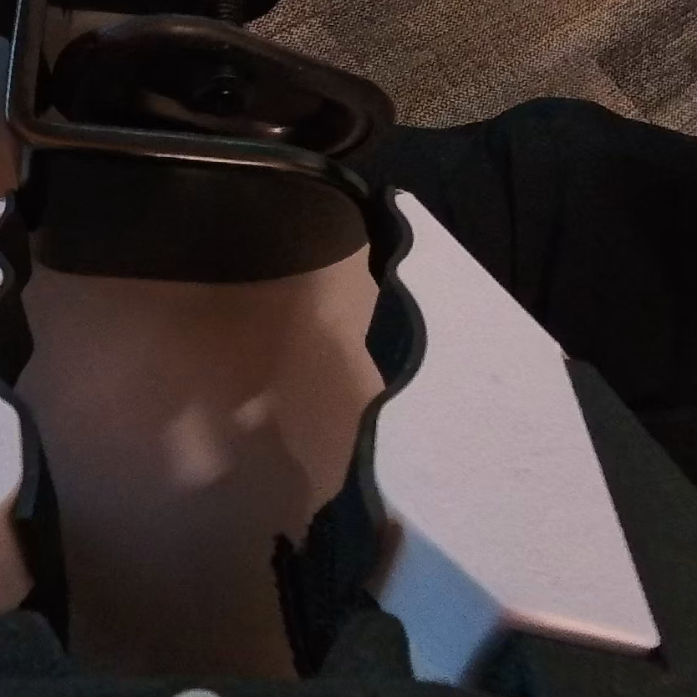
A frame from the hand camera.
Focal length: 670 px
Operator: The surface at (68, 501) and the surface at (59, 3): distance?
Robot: 10 centimeters
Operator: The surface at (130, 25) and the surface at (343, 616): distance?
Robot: 13 centimeters
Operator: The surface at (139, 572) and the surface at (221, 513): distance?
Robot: 2 centimeters
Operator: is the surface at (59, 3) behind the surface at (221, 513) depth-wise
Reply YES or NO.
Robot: NO
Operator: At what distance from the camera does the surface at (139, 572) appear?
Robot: 14 centimeters
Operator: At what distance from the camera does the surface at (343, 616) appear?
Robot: 15 centimeters
